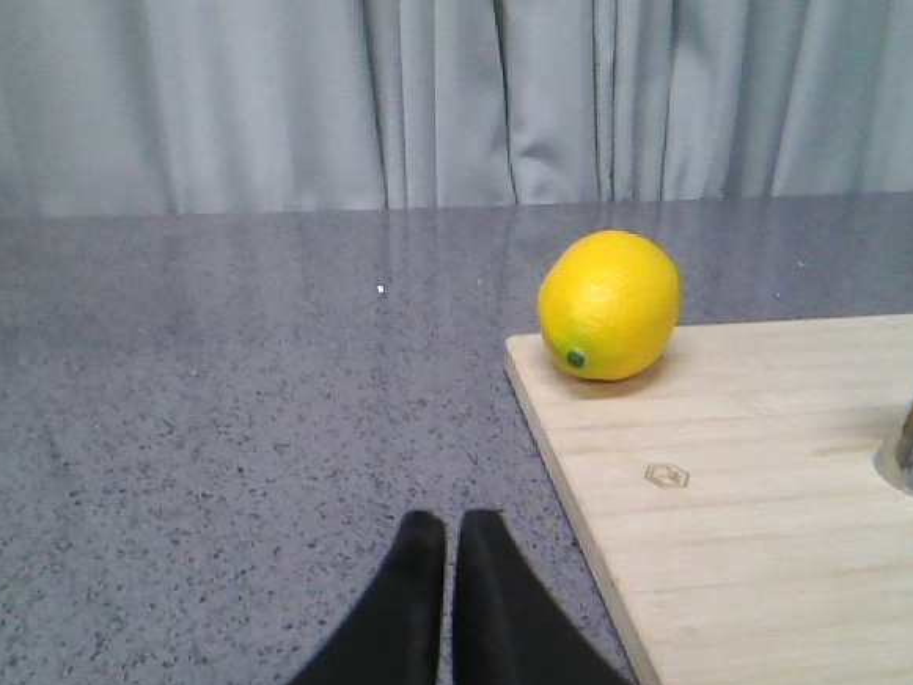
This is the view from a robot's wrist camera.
- What's the z-distance of the lemon from the camera? Use a full sentence.
- The estimated depth of the lemon from the camera is 0.352 metres.
- How broad is the lemon? Use a full sentence.
- The real width of the lemon is roughly 0.068 metres.
